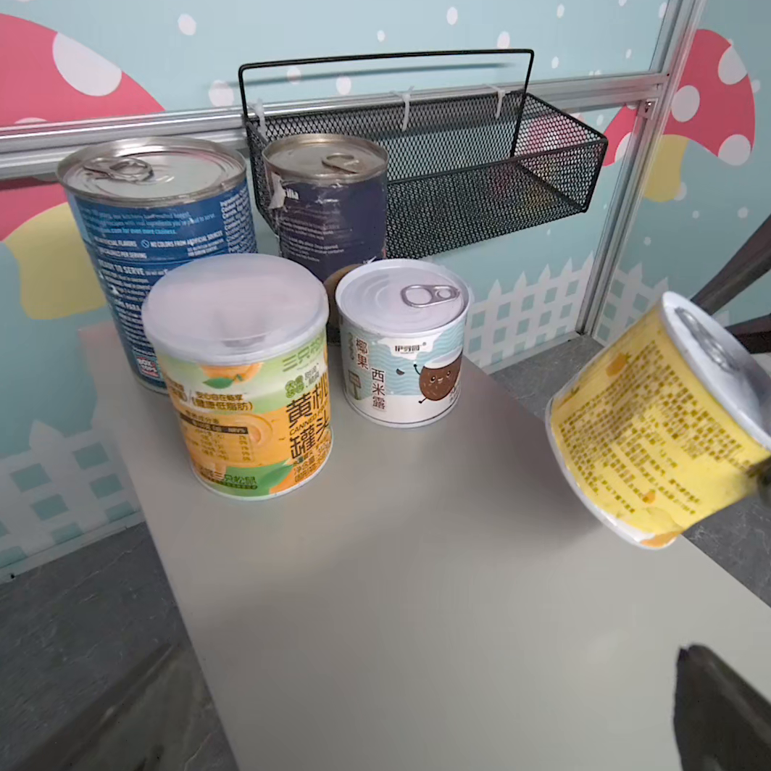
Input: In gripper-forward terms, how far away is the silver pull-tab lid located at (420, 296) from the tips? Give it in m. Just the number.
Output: 0.209
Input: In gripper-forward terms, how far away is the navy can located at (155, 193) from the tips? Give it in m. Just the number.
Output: 0.179
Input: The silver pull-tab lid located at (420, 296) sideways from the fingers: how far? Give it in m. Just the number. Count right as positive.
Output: -0.003
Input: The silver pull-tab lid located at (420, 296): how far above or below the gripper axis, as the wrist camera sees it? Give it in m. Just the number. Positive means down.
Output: -0.012
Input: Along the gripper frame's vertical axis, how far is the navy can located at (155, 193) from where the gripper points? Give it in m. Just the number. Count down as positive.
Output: -0.066
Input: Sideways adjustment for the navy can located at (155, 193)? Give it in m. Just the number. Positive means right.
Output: -0.125
